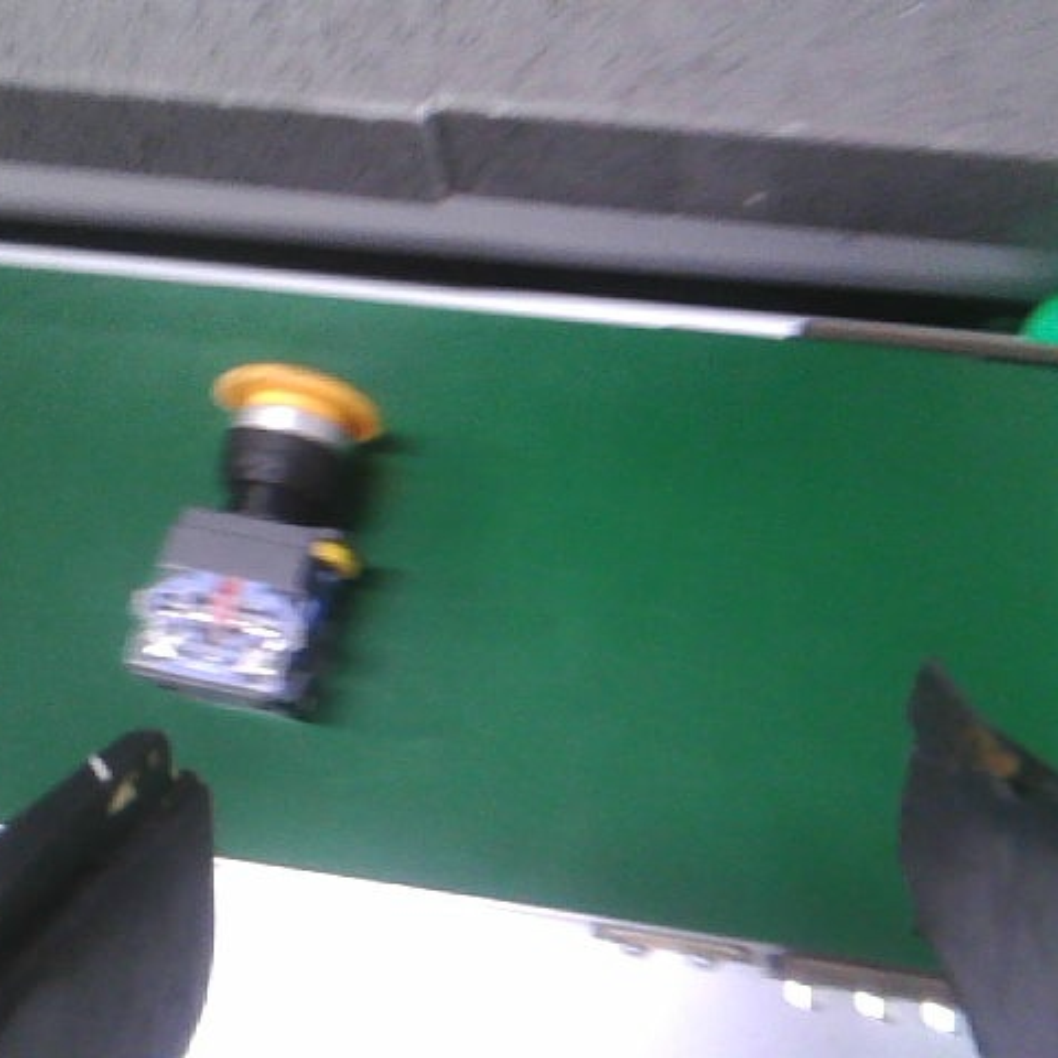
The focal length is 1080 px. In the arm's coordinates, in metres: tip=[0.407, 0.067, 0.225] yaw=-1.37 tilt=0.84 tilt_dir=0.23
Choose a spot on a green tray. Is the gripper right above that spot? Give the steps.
Green tray: pixel (675, 560)
Going straight down, the gripper lands at: (573, 934)
Gap right in the image ≈ 0.027 m
Gap up in the image ≈ 0.082 m
Image right, in the arm's axes = (cos(yaw), sin(yaw)) = (cos(-1.37), sin(-1.37)) = (0.199, -0.980)
Image up, in the arm's axes = (-sin(yaw), cos(yaw)) = (0.980, 0.199)
Move = gap right × image right + gap up × image up = 0.027 × (0.199, -0.980) + 0.082 × (0.980, 0.199) = (0.086, -0.010) m
Goal = tip + move = (0.407, 0.067) + (0.086, -0.010) = (0.493, 0.057) m
Distance to move = √(0.086² + (-0.010)²) = 0.087 m
Lined up (within 0.02 m)? 0.087 ≥ 0.02, so no
